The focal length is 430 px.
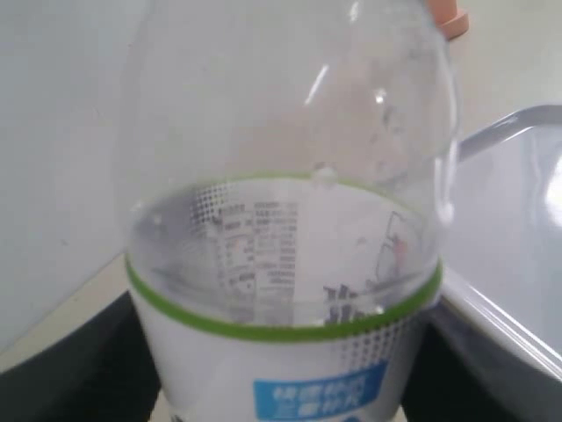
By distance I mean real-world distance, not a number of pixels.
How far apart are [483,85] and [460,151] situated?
0.461ft

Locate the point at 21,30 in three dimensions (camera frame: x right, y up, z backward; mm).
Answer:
(-192, 120, -325)

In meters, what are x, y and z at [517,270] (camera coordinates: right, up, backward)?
(0.129, -0.043, -0.237)

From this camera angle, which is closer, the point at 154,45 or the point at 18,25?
the point at 18,25

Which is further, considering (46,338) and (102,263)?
(102,263)

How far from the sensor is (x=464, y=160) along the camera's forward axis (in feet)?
1.128

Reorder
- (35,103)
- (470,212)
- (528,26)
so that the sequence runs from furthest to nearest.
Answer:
(528,26)
(35,103)
(470,212)

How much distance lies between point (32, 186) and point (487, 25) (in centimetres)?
60.5

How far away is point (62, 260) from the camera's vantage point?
0.366m

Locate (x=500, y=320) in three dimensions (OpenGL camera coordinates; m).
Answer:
(0.108, -0.063, -0.214)

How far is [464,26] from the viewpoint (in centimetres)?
62.0

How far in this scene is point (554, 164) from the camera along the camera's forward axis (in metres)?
0.301

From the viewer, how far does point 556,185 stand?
0.927ft

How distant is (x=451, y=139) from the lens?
14.86 inches

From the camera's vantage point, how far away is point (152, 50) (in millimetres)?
391

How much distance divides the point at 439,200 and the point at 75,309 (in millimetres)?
295

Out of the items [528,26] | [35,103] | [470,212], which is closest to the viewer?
[470,212]

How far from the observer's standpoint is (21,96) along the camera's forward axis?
330mm

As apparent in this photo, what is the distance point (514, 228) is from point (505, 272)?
0.127ft

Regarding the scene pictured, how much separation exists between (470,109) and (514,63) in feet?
0.351

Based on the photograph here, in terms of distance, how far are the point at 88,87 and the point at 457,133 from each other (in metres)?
0.320

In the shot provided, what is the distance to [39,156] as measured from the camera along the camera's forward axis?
34.4cm
